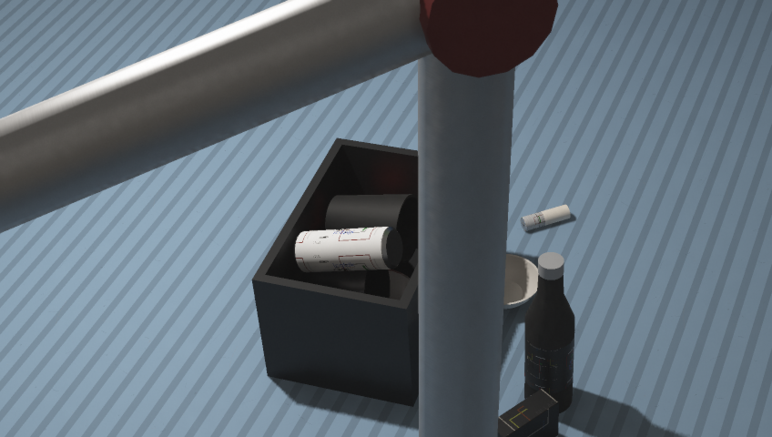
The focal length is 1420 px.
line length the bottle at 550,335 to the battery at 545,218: 0.38 m.
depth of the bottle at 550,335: 1.68 m.
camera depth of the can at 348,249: 1.77 m.
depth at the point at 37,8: 2.60 m.
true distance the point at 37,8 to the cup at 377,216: 1.07 m.
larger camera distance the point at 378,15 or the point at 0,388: The point at 0,388.
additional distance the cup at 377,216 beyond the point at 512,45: 0.83 m.
